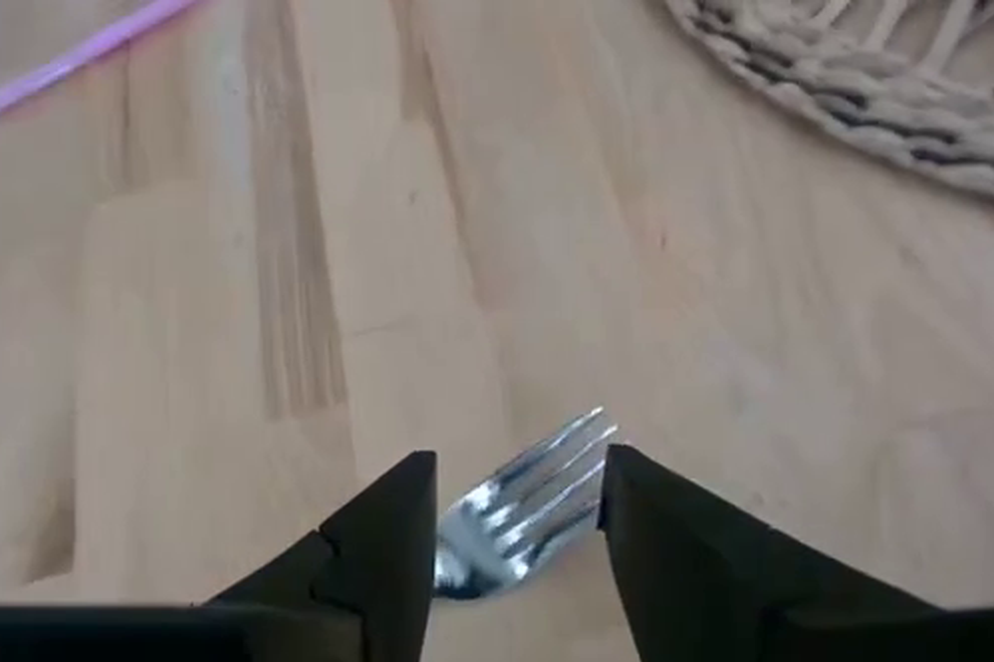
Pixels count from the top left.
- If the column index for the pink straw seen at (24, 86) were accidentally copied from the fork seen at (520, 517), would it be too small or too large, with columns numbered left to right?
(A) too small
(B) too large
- B
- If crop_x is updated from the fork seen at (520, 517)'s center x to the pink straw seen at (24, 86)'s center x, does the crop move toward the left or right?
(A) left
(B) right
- A
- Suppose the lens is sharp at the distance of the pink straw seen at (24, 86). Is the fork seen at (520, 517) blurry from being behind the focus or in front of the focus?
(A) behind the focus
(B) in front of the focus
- B
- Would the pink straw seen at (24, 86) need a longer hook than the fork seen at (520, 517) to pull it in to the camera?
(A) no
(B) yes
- B
